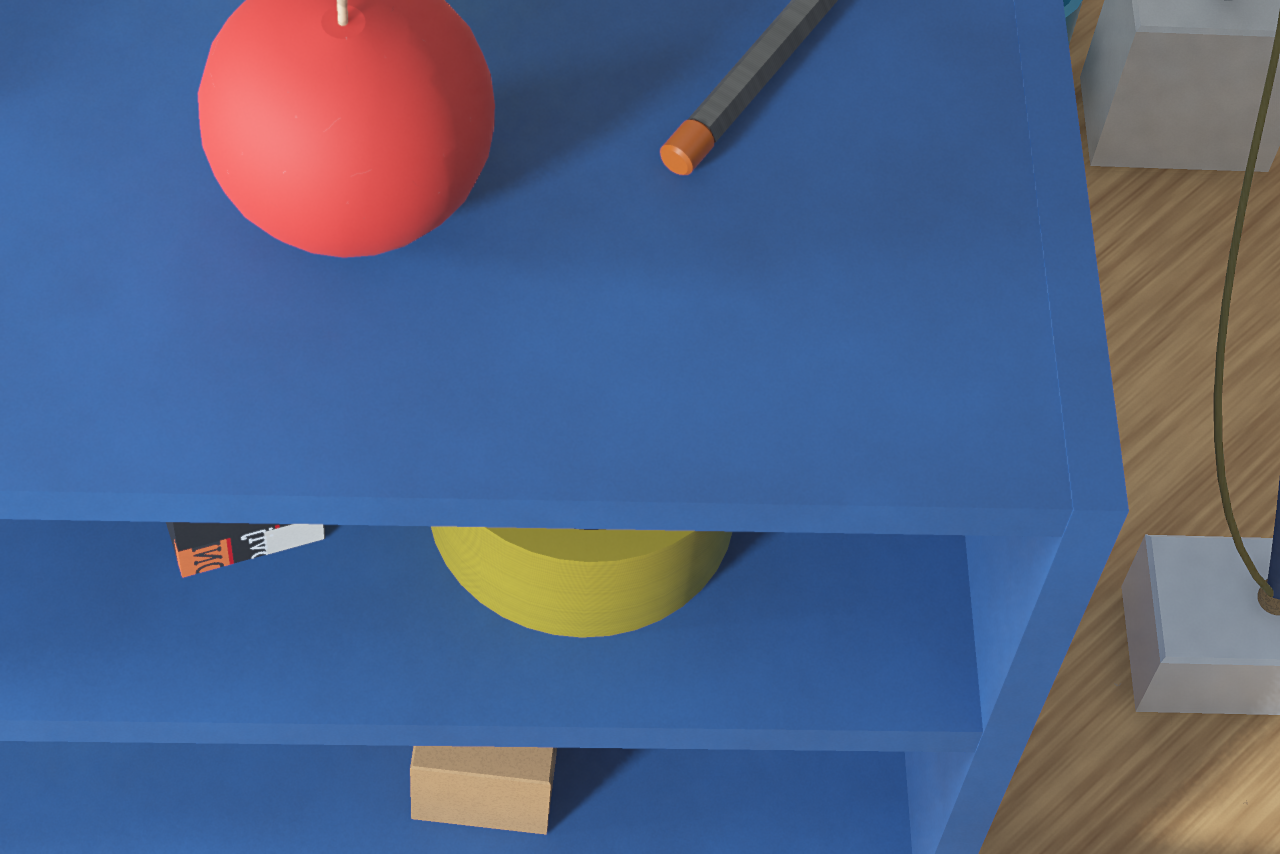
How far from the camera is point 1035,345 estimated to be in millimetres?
721

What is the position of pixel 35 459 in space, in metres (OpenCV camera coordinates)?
(-0.155, 0.008, 0.683)

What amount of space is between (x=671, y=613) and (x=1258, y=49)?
1.734 feet

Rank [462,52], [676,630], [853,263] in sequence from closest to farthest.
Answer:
[462,52], [853,263], [676,630]

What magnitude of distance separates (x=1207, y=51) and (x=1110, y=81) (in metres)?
0.053

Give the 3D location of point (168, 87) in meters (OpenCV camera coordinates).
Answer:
(-0.132, -0.095, 0.749)

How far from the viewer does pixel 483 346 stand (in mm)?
710

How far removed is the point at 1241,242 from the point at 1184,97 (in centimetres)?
7.9

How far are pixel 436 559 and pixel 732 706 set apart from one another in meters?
0.103

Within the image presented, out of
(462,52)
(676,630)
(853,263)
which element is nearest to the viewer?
(462,52)

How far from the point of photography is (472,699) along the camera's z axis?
80.5 cm

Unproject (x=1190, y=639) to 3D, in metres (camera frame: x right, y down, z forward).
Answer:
(0.227, 0.088, 1.102)

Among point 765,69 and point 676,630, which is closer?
point 765,69

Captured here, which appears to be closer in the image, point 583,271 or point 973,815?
point 583,271

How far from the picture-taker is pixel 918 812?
3.029 feet

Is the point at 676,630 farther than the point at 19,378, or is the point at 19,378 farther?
the point at 676,630

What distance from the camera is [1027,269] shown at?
734 millimetres

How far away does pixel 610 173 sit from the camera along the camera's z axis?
743 millimetres

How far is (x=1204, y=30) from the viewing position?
3.957 feet

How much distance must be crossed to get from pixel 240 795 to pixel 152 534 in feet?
0.459

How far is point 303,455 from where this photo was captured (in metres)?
0.689

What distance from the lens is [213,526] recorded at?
31.52 inches

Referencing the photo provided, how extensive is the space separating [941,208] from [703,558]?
13.7cm
